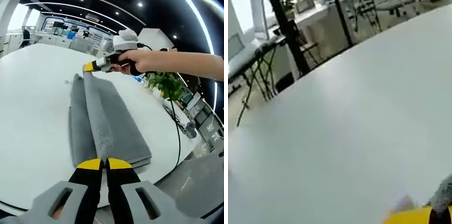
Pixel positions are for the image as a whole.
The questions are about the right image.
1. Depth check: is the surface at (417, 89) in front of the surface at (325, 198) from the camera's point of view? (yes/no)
no
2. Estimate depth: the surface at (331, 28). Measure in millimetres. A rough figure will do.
approximately 2065 mm
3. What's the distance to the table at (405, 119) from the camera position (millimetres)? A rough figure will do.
approximately 267 mm
